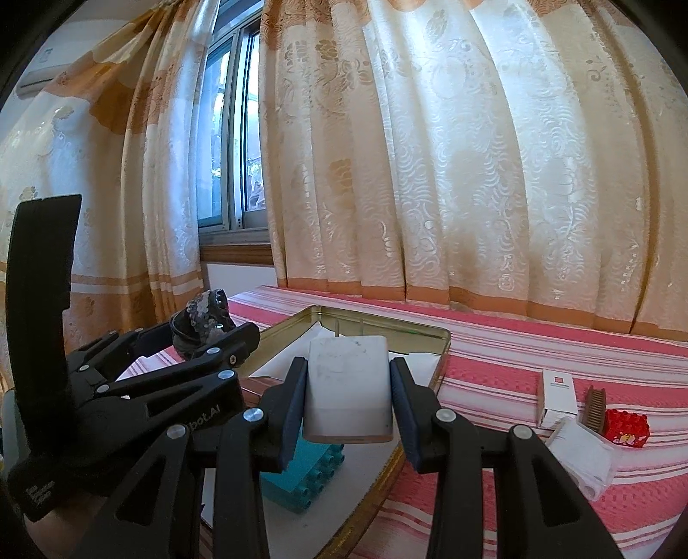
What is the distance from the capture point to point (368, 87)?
0.389 meters

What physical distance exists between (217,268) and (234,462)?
3.116 ft

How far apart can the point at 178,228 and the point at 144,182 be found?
0.349m

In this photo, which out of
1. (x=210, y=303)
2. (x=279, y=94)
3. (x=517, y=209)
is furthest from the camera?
(x=279, y=94)

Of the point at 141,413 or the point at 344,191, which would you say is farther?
the point at 344,191

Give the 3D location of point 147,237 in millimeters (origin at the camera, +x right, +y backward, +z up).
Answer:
(-823, -842, 243)

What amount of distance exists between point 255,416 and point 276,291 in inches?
23.18

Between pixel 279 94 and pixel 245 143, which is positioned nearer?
pixel 279 94

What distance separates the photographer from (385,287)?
53.4 centimetres

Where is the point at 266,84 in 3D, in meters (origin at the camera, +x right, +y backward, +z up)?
(-0.204, -0.484, 0.534)

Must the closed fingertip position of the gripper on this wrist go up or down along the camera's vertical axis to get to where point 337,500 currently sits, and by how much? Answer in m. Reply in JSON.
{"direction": "down", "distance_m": 0.105}

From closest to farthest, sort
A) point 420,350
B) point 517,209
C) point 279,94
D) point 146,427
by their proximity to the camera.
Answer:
point 146,427 → point 420,350 → point 517,209 → point 279,94

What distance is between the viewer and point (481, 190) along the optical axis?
1.257 ft

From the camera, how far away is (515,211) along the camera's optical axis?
35.5cm

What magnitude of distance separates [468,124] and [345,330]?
0.409 metres

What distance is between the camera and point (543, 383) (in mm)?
208

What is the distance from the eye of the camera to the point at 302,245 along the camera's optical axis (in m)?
0.599

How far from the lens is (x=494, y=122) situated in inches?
12.50

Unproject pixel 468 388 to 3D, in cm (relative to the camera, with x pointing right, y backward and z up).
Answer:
(13.5, -25.9, -10.3)

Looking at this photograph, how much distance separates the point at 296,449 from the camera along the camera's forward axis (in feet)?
0.502

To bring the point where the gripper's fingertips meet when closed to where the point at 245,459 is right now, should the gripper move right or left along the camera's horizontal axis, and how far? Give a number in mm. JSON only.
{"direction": "left", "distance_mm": 27}

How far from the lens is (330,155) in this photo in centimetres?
48.7

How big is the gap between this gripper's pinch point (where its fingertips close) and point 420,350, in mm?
202

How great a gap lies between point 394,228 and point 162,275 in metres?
0.874

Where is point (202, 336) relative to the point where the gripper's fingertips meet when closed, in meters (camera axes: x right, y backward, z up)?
(-0.098, -0.027, 0.010)

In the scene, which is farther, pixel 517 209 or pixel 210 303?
pixel 517 209

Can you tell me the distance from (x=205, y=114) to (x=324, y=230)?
813mm
